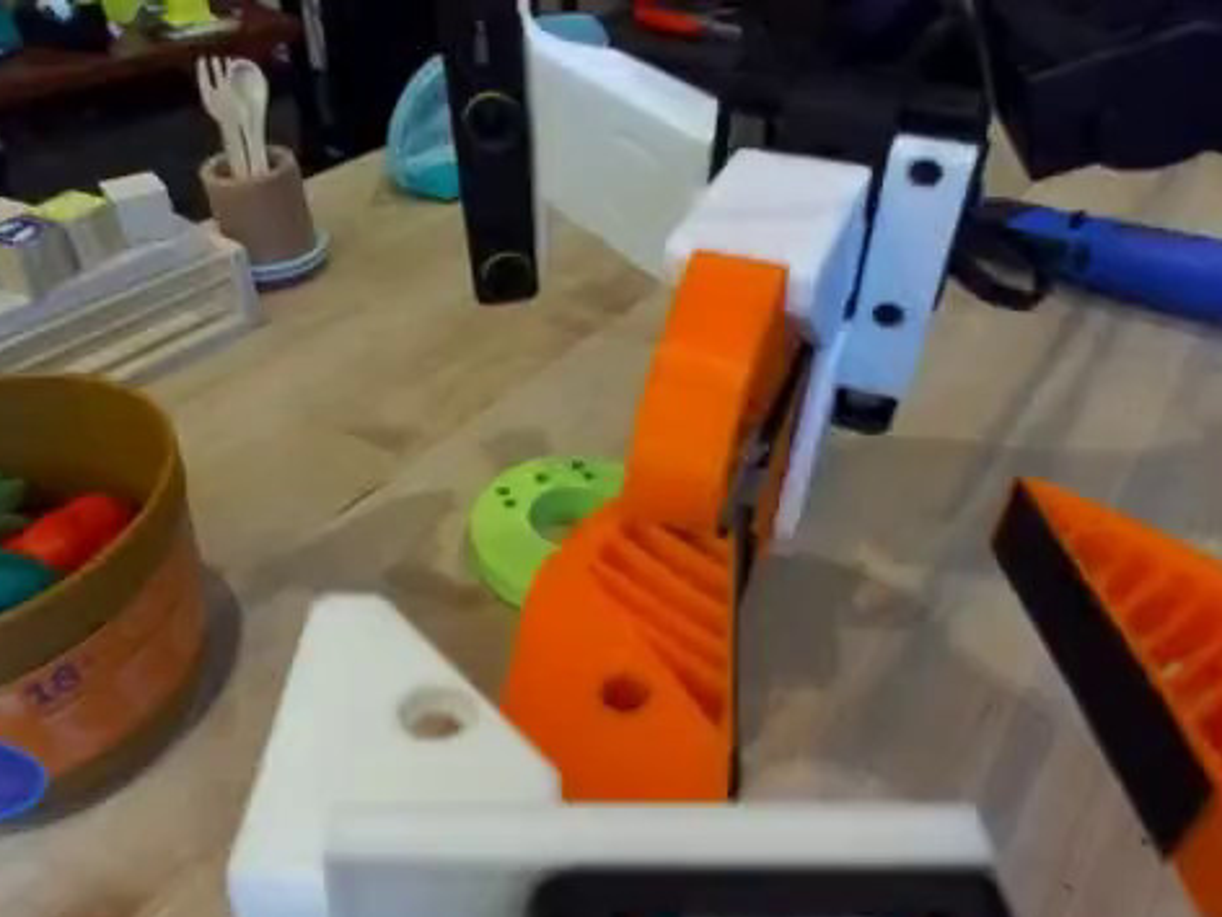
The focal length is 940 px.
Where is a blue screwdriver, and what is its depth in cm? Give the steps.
Pixel: (1202, 281)
Opposite edges: (1144, 303), (1158, 229)
Apparent size = √((1158 − 1144)² + (303 − 229)²) = 75 px
Real size ≈ 4.3 cm
Distance from the camera = focal length × real size ÷ apparent size = 940 × 4.3 ÷ 75 = 53.9 cm
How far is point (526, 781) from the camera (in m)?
0.097
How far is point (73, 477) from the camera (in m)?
0.369
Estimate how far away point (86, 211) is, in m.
0.502
